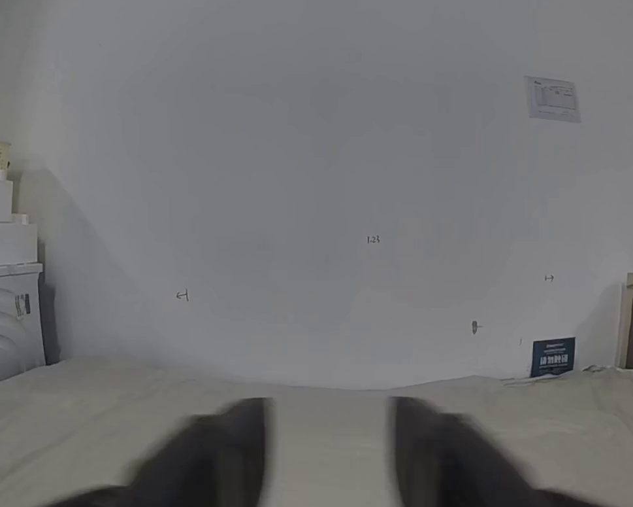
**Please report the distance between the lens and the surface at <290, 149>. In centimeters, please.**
Roughly 116.4 centimetres from the viewpoint.

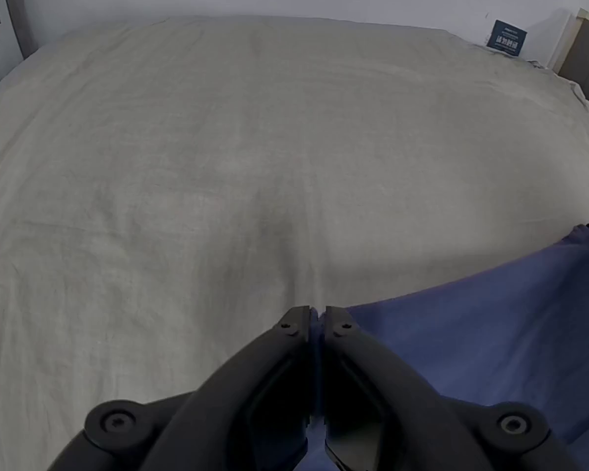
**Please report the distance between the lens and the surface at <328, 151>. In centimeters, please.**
Roughly 31.4 centimetres from the viewpoint.

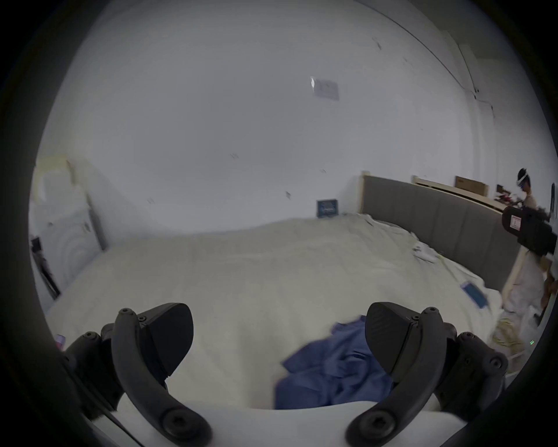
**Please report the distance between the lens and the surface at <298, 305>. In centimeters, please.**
Roughly 45.2 centimetres from the viewpoint.

